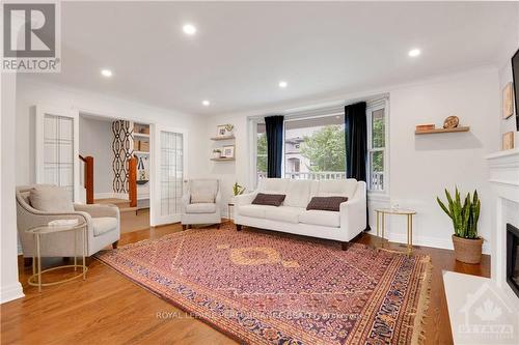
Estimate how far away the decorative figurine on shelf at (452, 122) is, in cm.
332.3
